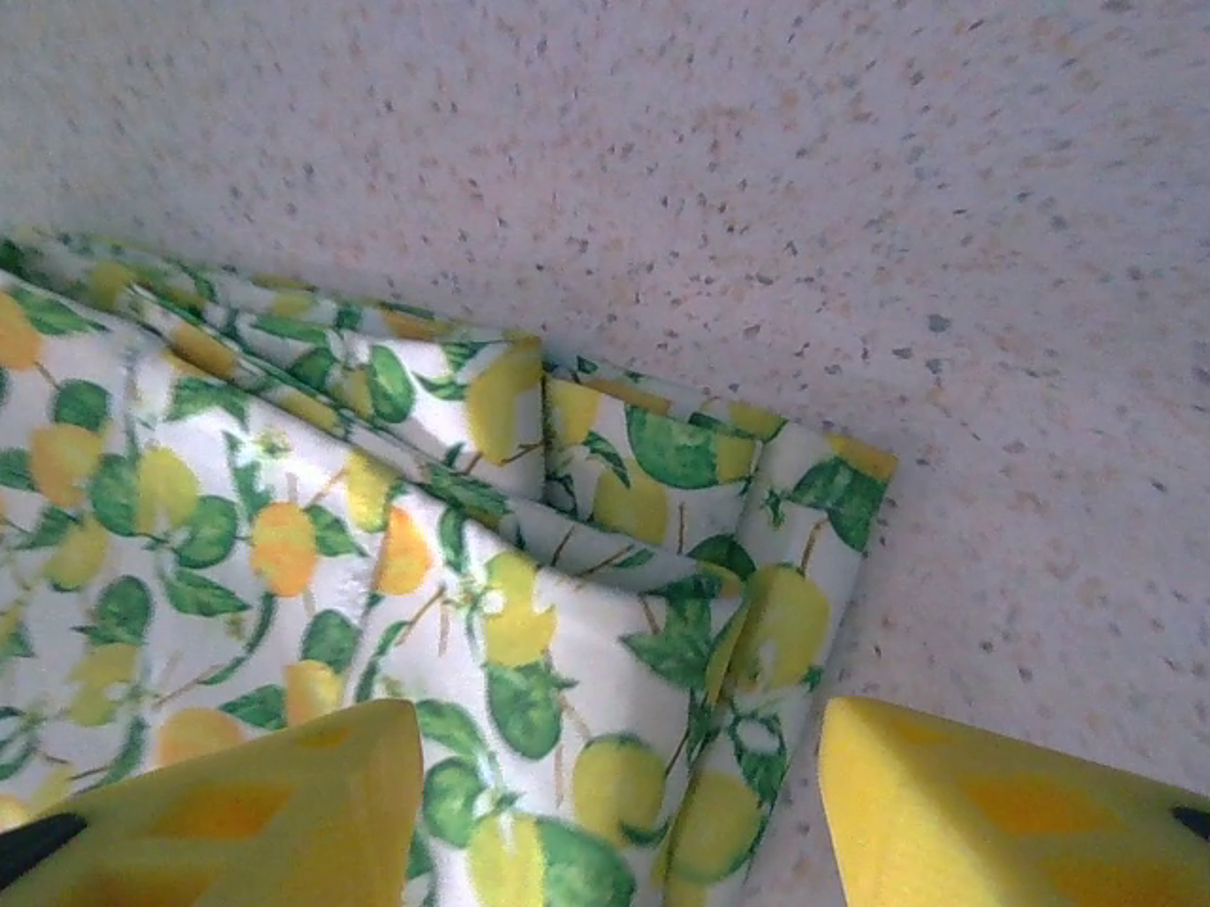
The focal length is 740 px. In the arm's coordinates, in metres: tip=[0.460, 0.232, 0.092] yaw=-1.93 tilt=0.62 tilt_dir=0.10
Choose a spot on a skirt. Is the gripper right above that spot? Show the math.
Skirt: at (568, 624)
Spot straight below the gripper: (681, 678)
Gap right in the picture: about -0.019 m
Gap up in the picture: about 0.010 m
Picture right, in the arm's axes = (cos(yaw), sin(yaw)) = (cos(-1.93), sin(-1.93)) = (-0.352, -0.936)
Picture up, in the arm's axes = (-sin(yaw), cos(yaw)) = (0.936, -0.352)
Move = gap right * picture right + gap up * picture up = -0.019 * (-0.352, -0.936) + 0.010 * (0.936, -0.352) = (0.016, 0.014) m
New position = tip + move = (0.460, 0.232) + (0.016, 0.014) = (0.476, 0.246) m
Distance to move = sqrt(0.016^2 + 0.014^2) = 0.021 m
Lined up (within 0.02 m)? 0.021 >= 0.02, so no
